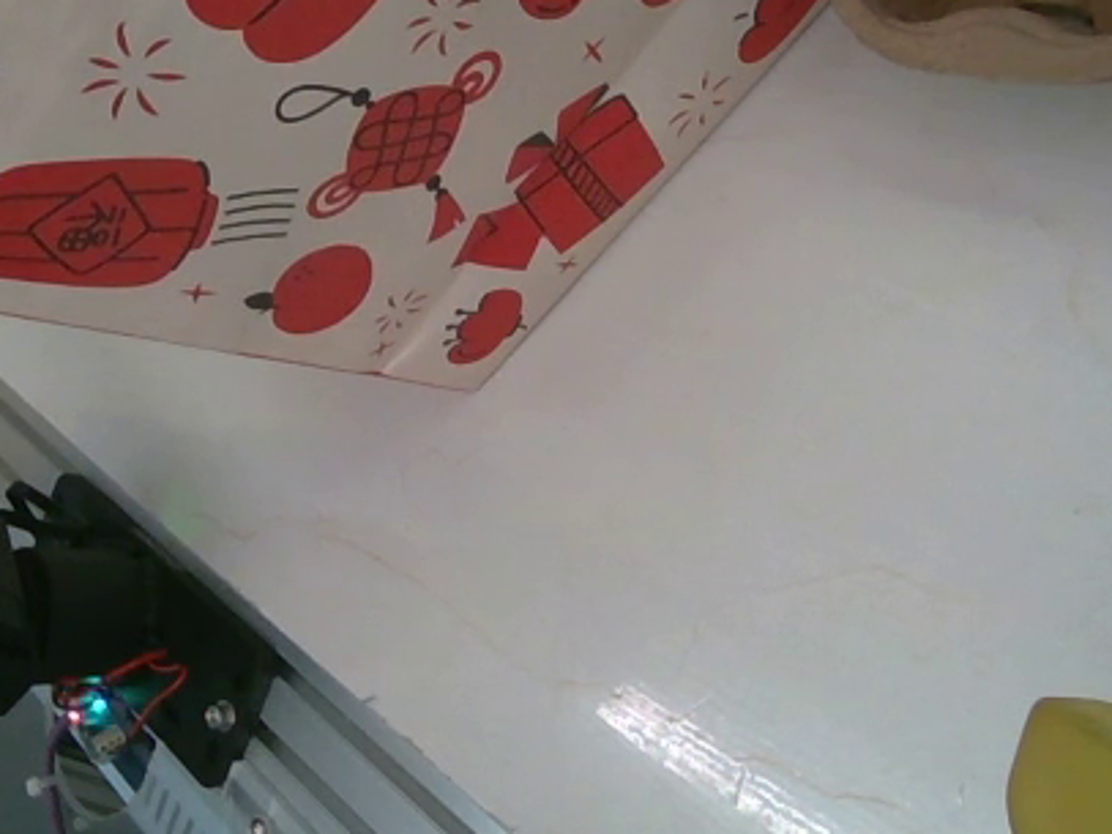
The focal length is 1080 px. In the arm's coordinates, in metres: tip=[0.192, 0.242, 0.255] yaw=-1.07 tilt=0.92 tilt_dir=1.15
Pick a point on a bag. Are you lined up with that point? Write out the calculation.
Bag: pixel (263, 34)
Going straight down, the gripper lands at: (1058, 660)
Offset right in the image ≈ -0.118 m
Offset up in the image ≈ 0.142 m
Image right, in the arm's axes = (cos(yaw), sin(yaw)) = (cos(-1.07), sin(-1.07)) = (0.480, -0.877)
Image up, in the arm's axes = (-sin(yaw), cos(yaw)) = (0.877, 0.480)
Move = offset right × image right + offset up × image up = -0.118 × (0.480, -0.877) + 0.142 × (0.877, 0.480) = (0.068, 0.172) m
Goal = tip + move = (0.192, 0.242) + (0.068, 0.172) = (0.260, 0.414) m
Distance to move = √(0.068² + 0.172²) = 0.185 m
Lined up (within 0.02 m)? 0.185 ≥ 0.02, so no
